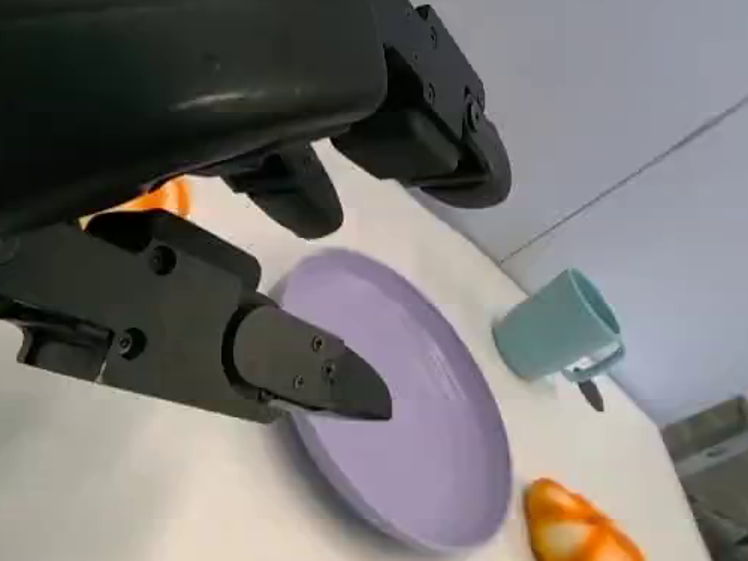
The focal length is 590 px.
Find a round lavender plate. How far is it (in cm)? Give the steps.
Location: (425, 473)
Opposite edges: (305, 261), (473, 546)
Apparent size = √((473 - 305)² + (546 - 261)²) = 331 px
Actual size ≈ 19.2 cm
Distance from the camera = focal length · actual size / apparent size = 590 · 19.2 / 331 = 34.2 cm
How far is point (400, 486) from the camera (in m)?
0.339
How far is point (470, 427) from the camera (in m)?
0.423
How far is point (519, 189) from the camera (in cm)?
64.5
